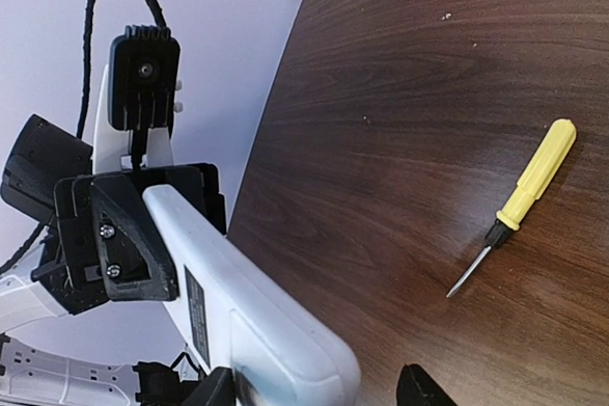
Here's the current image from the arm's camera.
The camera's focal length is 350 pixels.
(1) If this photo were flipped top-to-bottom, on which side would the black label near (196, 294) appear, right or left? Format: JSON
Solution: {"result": "left"}
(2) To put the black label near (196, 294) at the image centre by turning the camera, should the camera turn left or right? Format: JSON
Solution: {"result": "left"}
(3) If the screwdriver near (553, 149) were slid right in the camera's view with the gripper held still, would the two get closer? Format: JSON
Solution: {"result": "no"}
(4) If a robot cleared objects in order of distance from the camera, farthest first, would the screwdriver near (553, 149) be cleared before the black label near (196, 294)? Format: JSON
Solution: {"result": "yes"}
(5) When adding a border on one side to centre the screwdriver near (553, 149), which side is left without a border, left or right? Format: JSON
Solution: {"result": "left"}
